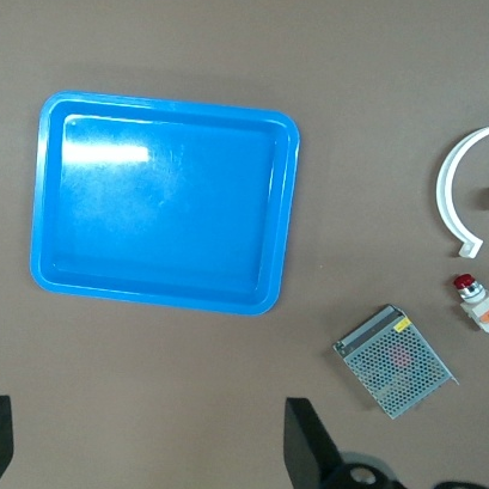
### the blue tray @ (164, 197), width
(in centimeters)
Approximately 33.1 cm.

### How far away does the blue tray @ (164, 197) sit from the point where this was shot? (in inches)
Approximately 24.7 in.

